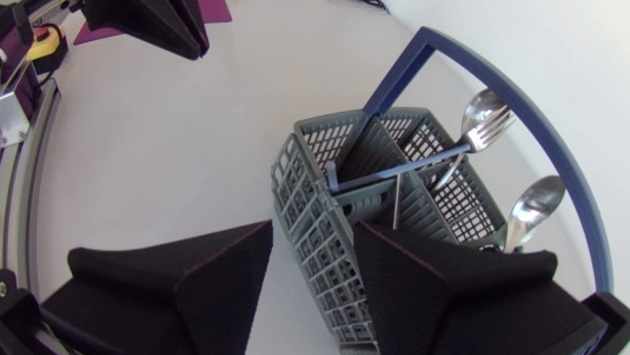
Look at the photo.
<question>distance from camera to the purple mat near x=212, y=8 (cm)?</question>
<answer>That's 47.4 centimetres.</answer>
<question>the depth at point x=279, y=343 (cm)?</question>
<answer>I'd say 20.2 centimetres.</answer>
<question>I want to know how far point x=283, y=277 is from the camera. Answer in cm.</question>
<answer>23.8 centimetres from the camera.</answer>
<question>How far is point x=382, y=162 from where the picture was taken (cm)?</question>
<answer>About 21.0 centimetres.</answer>
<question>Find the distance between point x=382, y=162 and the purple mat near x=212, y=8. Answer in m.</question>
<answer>Looks like 0.525 metres.</answer>
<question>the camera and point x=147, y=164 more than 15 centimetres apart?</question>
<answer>Yes</answer>
